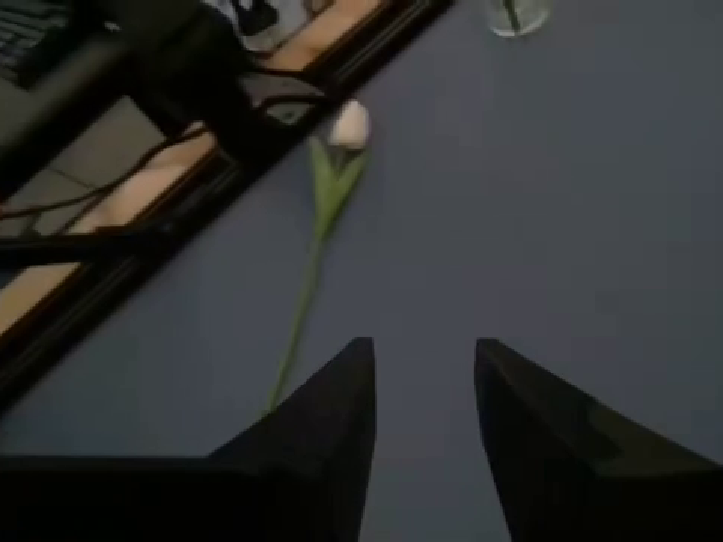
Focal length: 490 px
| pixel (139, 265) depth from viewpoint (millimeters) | 467 |
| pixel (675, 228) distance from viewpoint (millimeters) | 294 |
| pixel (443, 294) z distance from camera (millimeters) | 336 |
